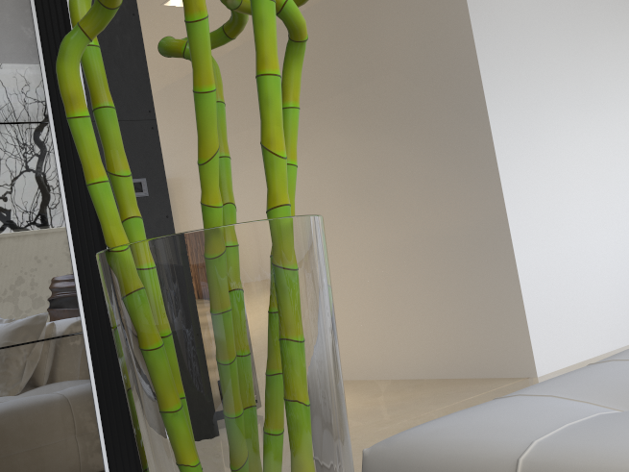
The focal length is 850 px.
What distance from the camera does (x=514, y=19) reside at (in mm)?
5769

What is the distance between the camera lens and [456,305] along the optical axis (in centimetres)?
580

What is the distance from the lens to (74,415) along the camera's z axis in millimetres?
2982

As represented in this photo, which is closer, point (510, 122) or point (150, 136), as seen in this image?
point (150, 136)

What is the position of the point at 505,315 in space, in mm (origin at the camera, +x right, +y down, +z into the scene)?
(1220, 509, 5503)

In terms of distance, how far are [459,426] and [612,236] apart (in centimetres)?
457

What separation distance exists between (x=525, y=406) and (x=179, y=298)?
61.1 inches

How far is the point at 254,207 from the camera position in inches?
291

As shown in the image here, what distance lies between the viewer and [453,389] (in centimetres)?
543

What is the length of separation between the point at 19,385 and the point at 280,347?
245 centimetres

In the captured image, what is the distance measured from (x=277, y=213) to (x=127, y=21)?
113 inches

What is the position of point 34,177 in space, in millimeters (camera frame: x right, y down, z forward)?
(-1004, -210, 3010)

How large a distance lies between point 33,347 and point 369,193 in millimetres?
3722

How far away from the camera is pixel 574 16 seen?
6259mm

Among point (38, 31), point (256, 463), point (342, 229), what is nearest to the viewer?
point (256, 463)

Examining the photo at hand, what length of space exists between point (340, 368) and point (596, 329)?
5488 mm

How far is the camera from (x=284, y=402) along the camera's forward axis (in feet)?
2.18

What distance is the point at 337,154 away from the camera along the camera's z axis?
21.4 feet

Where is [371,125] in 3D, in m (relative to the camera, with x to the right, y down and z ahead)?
(0.41, -0.80, 6.22)

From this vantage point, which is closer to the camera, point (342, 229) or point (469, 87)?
point (469, 87)

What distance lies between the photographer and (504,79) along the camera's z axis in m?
5.60

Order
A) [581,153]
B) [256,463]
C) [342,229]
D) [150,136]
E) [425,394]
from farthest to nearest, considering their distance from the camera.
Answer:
[342,229] > [581,153] > [425,394] > [150,136] > [256,463]
